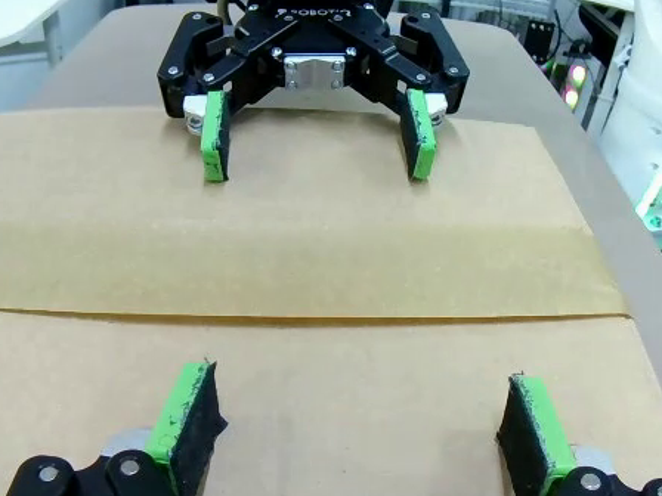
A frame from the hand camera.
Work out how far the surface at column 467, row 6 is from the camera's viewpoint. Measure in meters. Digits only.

1.446

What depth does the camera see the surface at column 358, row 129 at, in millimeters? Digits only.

267

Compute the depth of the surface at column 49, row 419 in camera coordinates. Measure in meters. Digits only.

0.143

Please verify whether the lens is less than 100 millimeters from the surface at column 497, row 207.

No.

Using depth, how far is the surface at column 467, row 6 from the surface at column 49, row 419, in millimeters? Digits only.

1592

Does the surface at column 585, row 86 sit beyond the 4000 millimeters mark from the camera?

No.

